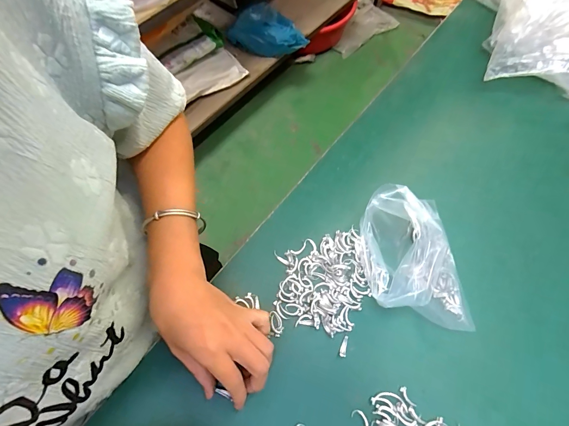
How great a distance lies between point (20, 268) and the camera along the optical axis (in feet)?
0.528

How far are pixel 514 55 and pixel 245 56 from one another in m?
0.962

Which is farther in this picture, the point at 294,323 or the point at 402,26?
the point at 402,26

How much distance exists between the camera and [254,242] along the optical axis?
35.6 centimetres

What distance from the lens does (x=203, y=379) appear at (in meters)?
0.281

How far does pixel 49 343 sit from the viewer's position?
0.590 ft

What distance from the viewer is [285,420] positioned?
291 millimetres

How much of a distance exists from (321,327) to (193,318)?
13.0 centimetres

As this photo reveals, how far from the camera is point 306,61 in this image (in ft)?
4.702

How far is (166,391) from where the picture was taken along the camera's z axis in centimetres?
30.3

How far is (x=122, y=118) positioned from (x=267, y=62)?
1034mm

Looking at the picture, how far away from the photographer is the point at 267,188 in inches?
50.06

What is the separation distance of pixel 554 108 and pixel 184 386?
58.5cm

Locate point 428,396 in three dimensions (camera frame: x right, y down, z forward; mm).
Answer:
(137, 175, 300)

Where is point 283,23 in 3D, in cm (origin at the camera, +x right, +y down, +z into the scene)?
(-0.3, -69.6, 115.9)

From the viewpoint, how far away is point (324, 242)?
35.4cm

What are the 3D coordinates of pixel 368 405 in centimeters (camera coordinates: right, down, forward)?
(7.8, 18.0, 29.4)

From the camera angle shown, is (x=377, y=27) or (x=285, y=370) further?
(x=377, y=27)

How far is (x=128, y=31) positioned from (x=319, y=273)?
26.8cm

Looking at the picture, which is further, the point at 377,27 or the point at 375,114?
the point at 377,27

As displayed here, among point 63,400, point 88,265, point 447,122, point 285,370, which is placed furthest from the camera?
point 447,122

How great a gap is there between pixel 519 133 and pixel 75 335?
1.732 feet

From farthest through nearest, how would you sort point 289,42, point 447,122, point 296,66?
point 296,66
point 289,42
point 447,122
